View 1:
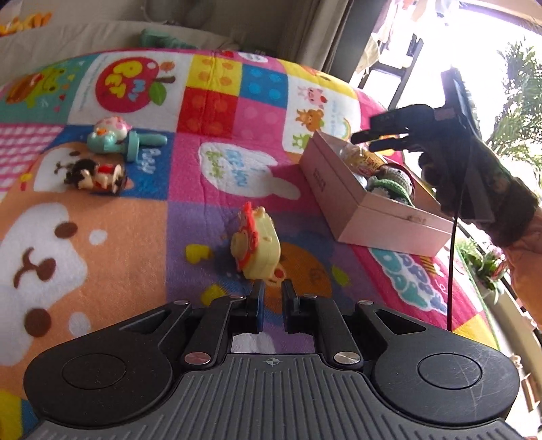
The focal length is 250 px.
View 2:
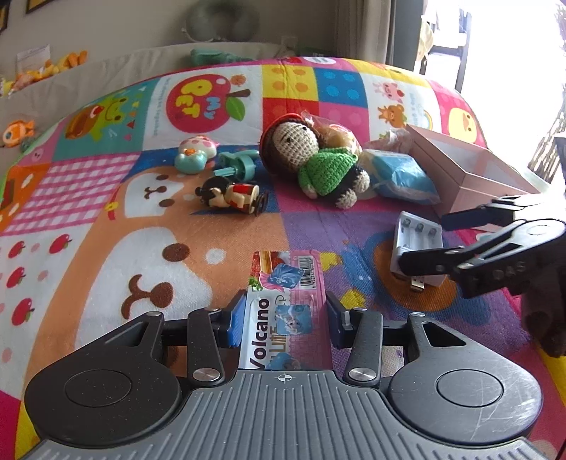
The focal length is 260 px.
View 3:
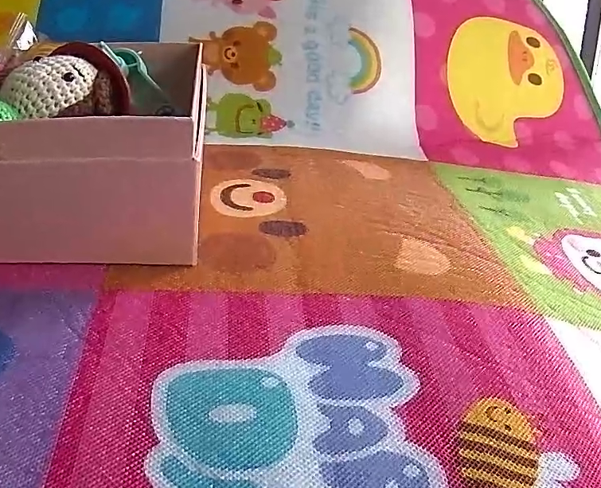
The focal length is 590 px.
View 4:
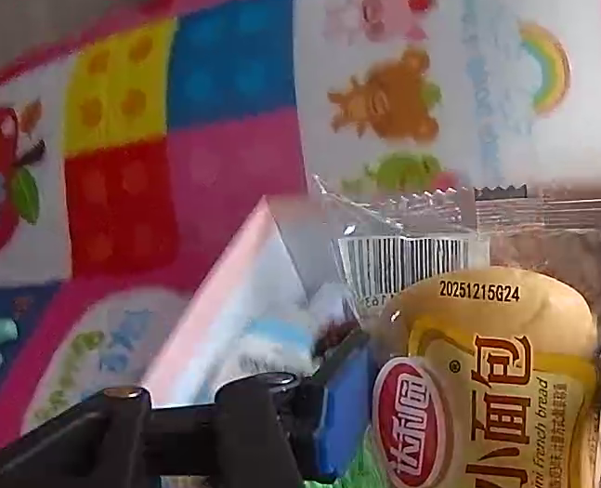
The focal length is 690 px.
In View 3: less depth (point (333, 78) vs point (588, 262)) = Point (588, 262).
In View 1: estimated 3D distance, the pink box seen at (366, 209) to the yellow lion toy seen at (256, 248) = 6 inches.
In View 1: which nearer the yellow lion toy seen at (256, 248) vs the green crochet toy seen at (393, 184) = The yellow lion toy.
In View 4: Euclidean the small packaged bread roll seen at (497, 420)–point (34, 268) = 19 inches.
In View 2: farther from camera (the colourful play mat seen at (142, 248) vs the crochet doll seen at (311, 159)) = The crochet doll.
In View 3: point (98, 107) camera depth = 11 inches.
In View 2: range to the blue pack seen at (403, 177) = 10 inches.
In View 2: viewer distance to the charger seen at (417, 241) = 9 inches.
